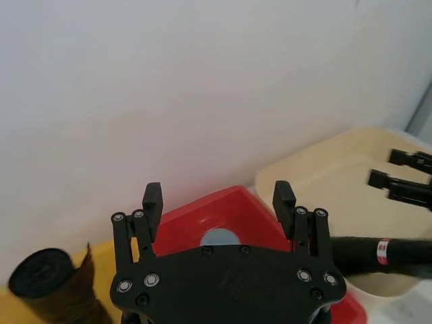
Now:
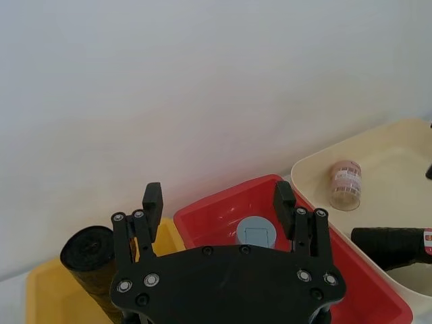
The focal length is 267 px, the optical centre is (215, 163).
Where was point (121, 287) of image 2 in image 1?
on the gripper
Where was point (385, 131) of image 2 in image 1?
[340, 142]
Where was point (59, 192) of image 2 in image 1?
out of view
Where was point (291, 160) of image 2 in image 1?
[254, 172]
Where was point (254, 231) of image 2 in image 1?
hidden
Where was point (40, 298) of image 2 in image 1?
out of view
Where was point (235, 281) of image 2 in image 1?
on the gripper
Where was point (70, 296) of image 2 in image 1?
out of view
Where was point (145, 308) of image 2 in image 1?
on the gripper
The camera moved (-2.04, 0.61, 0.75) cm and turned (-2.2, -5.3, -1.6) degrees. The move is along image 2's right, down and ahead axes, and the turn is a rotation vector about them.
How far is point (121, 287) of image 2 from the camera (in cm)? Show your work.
Match in image 1: it moves with the camera, so can't triangulate
Depth ≈ 10.7 cm
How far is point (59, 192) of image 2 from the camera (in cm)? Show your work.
Match in image 1: out of view, so can't triangulate
Depth ≈ 32.8 cm
